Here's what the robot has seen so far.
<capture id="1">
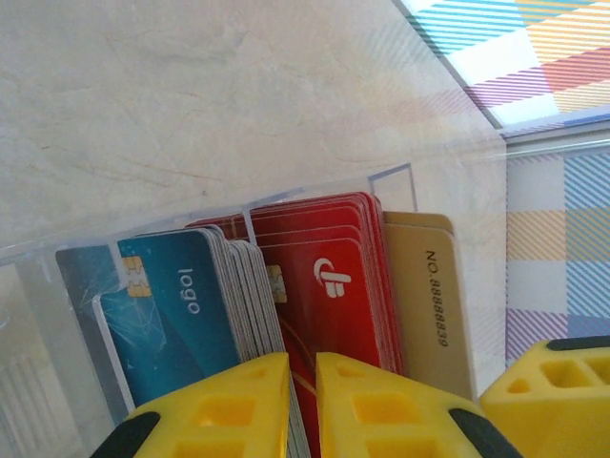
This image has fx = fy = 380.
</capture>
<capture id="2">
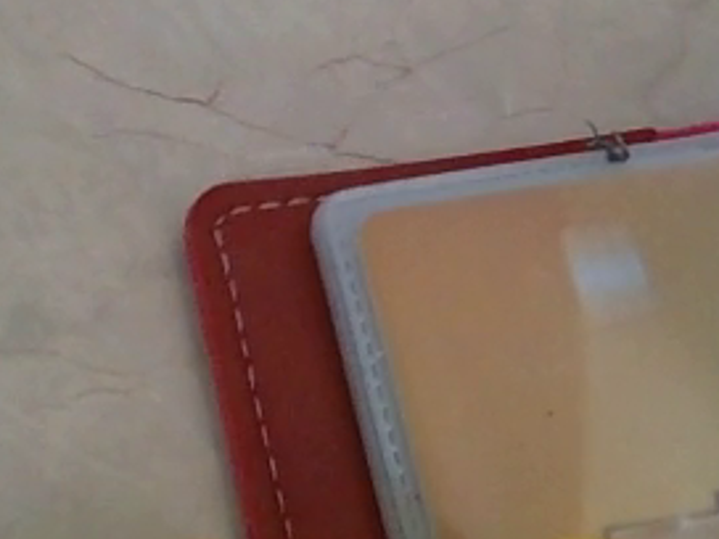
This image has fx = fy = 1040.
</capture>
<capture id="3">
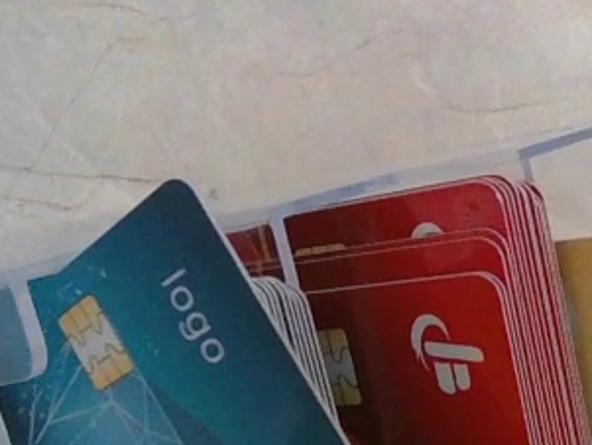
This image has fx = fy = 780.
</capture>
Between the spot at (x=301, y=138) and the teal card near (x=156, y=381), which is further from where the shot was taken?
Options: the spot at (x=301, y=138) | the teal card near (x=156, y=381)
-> the spot at (x=301, y=138)
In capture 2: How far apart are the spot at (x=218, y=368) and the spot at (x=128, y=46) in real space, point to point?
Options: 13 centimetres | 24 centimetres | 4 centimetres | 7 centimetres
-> 4 centimetres
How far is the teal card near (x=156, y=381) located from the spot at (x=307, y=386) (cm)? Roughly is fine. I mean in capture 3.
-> 2 centimetres
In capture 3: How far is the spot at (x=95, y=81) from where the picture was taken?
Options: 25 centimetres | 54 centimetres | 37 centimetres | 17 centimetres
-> 17 centimetres
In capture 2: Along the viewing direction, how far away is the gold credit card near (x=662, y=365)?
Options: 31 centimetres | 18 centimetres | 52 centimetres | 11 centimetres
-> 11 centimetres
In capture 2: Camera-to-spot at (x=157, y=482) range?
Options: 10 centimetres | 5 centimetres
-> 10 centimetres
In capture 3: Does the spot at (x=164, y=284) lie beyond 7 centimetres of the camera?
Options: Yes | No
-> Yes
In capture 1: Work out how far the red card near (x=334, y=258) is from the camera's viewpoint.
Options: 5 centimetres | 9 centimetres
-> 9 centimetres
